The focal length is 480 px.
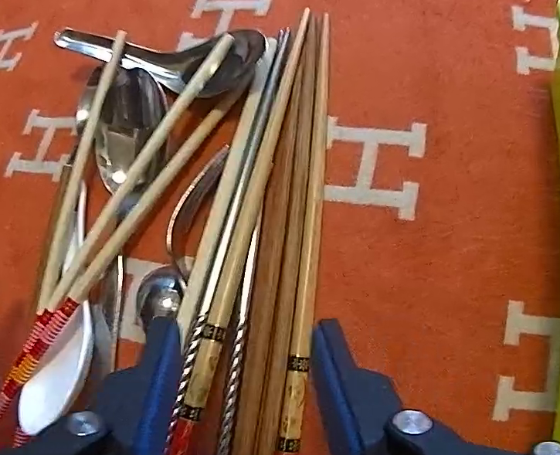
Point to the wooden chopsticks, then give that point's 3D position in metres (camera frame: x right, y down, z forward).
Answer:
[294, 385], at (0.006, 0.058, 0.167)

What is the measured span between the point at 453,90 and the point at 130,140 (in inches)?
5.87

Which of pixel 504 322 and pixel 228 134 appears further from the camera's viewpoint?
pixel 228 134

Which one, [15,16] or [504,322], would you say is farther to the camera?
[15,16]

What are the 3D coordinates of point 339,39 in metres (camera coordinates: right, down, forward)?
(0.030, -0.092, 0.220)

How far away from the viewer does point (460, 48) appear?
204mm

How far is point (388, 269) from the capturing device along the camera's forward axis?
0.590ft

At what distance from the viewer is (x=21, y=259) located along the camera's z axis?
0.219 meters

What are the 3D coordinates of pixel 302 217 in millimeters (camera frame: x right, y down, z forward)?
(9, -4, 191)

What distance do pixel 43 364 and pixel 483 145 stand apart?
0.700ft

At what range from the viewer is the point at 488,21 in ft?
0.676

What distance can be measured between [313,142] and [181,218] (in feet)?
0.215

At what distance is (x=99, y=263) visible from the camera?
0.192 meters

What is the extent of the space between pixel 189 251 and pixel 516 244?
13.6cm

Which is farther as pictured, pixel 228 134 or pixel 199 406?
pixel 228 134

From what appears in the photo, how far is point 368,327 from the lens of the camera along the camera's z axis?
0.571 feet

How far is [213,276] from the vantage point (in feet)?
0.585

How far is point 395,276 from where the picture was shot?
178 mm
